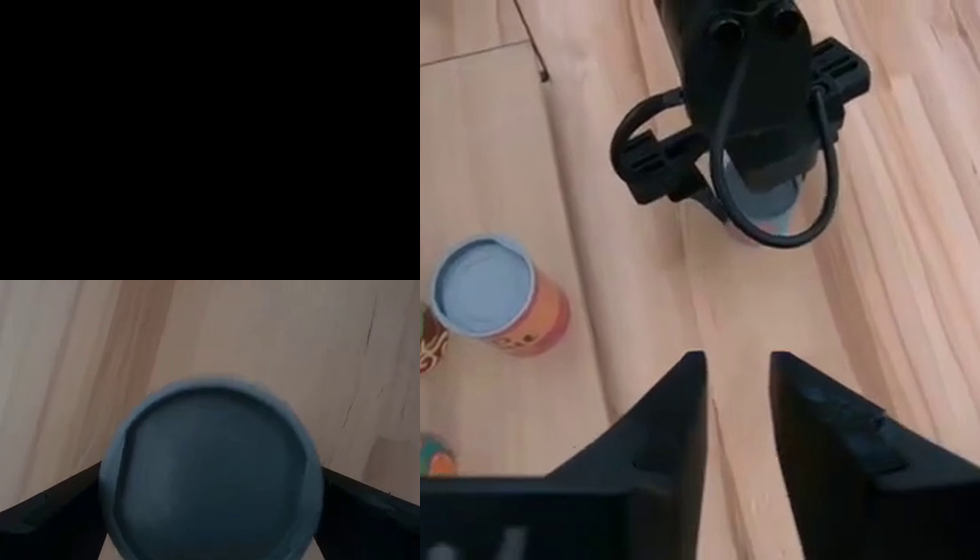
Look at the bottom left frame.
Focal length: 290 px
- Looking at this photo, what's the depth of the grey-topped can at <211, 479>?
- 8.6 centimeters
